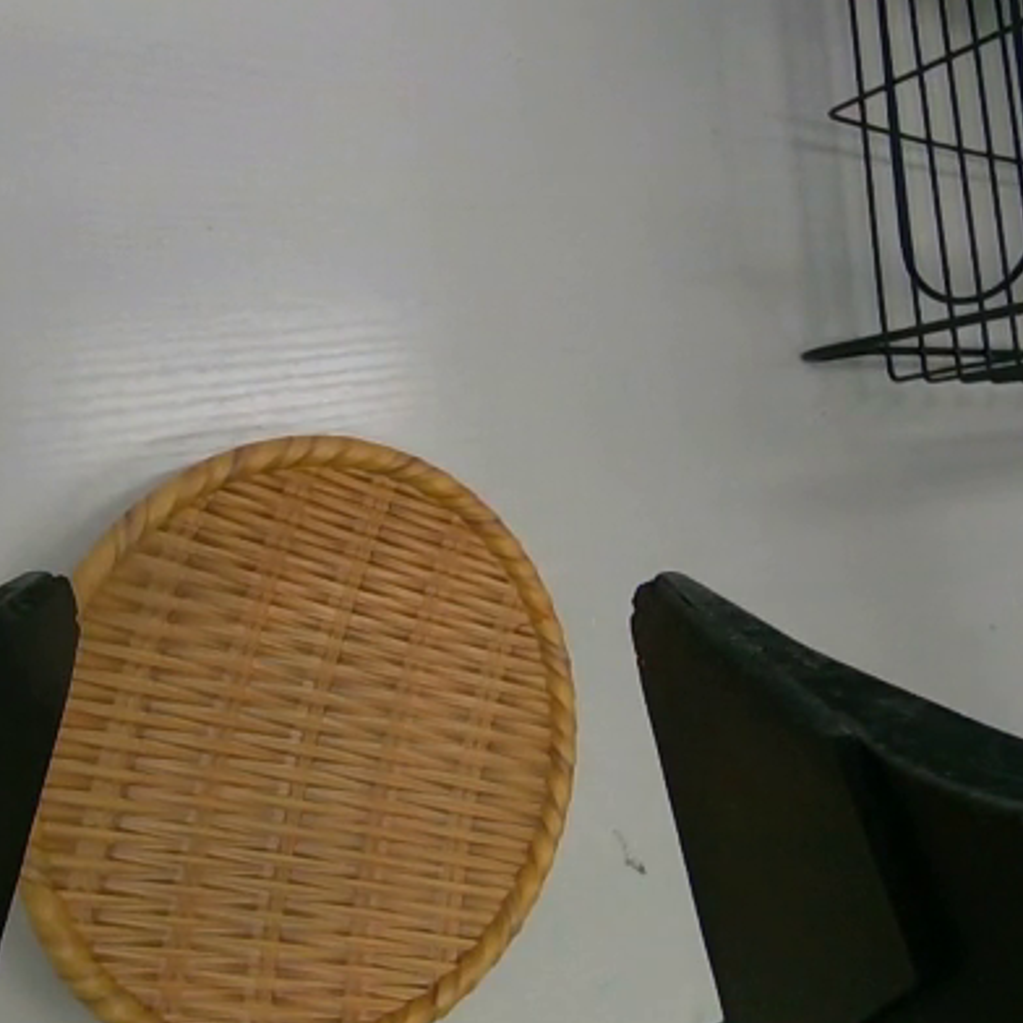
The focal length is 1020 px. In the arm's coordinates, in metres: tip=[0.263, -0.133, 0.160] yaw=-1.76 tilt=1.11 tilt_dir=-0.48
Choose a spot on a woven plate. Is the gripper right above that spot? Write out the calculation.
Woven plate: at (301, 815)
Where the gripper would land: (119, 598)
Error right in the picture ~ 0.055 m
Error up in the picture ~ -0.061 m
Picture right, in the arm's axes = (cos(yaw), sin(yaw)) = (cos(-1.76), sin(-1.76)) = (-0.188, -0.982)
Picture up, in the arm's axes = (-sin(yaw), cos(yaw)) = (0.982, -0.188)
Move = error right * picture right + error up * picture up = 0.055 * (-0.188, -0.982) + (-0.061) * (0.982, -0.188) = (-0.070, -0.043) m
Goal = tip + move = (0.263, -0.133) + (-0.070, -0.043) = (0.193, -0.176) m
Length of the move = sqrt((-0.070)**2 + (-0.043)**2) = 0.082 m
Lined up (within 0.02 m)? 0.082 >= 0.02, so no
